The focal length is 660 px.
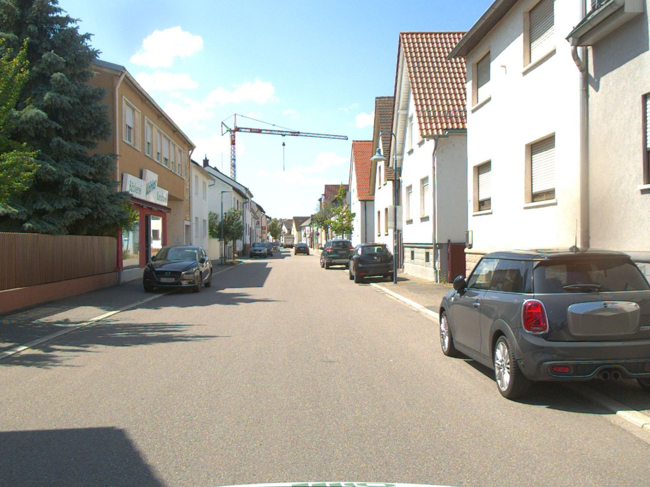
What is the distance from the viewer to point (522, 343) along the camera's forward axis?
6335mm

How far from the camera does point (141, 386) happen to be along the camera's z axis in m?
6.94

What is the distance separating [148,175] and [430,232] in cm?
1234

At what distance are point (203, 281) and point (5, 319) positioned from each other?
30.3ft

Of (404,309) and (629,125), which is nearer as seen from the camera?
(629,125)

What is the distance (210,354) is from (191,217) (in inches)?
1377

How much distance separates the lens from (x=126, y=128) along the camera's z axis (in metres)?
25.7

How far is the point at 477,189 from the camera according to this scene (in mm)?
19247

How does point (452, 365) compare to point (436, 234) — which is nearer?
point (452, 365)

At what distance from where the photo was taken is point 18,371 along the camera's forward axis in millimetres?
8058

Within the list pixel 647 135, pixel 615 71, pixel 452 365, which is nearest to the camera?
pixel 452 365

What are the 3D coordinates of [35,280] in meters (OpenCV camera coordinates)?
(-7.08, 0.86, 15.88)

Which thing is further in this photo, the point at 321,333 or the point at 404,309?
the point at 404,309

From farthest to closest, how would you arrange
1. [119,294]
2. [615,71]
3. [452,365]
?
[119,294] → [615,71] → [452,365]

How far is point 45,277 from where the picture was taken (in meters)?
16.5

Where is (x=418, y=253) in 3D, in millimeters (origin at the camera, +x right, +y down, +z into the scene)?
(3949, 399, 27827)

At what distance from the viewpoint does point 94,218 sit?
19.9 m

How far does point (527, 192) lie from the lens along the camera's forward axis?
15.0 m

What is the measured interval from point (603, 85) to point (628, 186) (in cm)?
189

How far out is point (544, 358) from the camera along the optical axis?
620cm

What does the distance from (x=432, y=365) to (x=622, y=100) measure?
557cm

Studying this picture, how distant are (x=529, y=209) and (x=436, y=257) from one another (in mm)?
9203

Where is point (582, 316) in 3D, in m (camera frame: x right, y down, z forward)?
(2.39, 0.65, 6.16)
